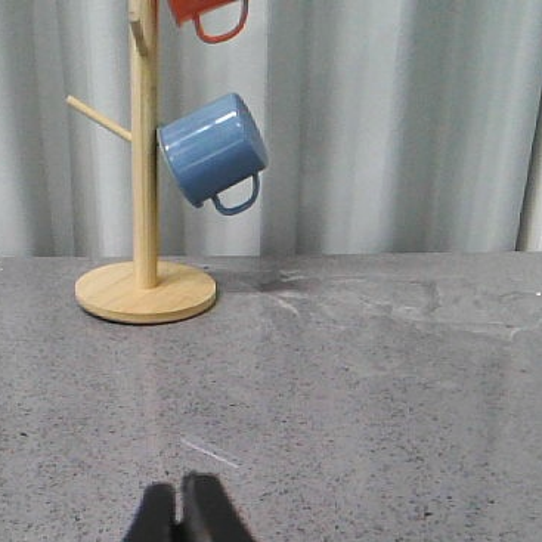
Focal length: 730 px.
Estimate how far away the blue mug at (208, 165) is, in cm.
57.6
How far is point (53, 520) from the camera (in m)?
0.368
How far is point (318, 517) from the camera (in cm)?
36.6
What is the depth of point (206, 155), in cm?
55.1
